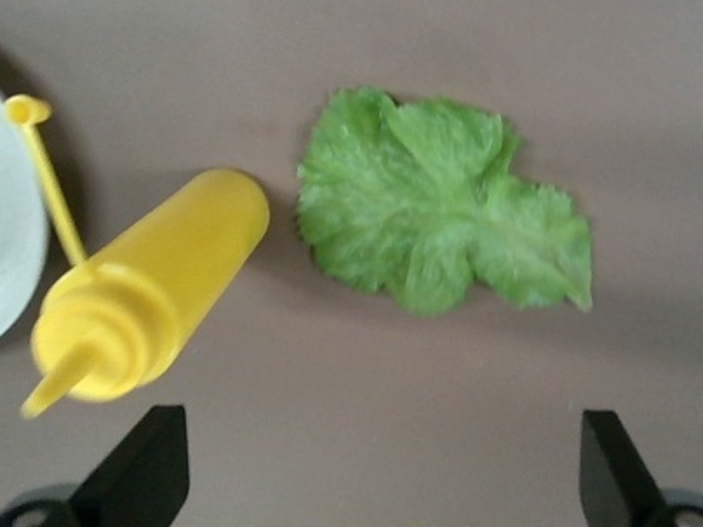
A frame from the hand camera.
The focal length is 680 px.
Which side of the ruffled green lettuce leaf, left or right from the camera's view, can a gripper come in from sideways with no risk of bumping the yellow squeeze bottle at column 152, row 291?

Right.

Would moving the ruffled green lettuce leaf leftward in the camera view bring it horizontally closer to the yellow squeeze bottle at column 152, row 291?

Yes.

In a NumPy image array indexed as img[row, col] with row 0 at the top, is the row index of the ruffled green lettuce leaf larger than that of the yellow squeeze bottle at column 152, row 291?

No.

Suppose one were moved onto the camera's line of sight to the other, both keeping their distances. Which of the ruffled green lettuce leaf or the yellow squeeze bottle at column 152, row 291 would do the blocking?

The yellow squeeze bottle.

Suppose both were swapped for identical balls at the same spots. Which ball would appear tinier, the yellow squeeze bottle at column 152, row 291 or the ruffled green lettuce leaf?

The ruffled green lettuce leaf.

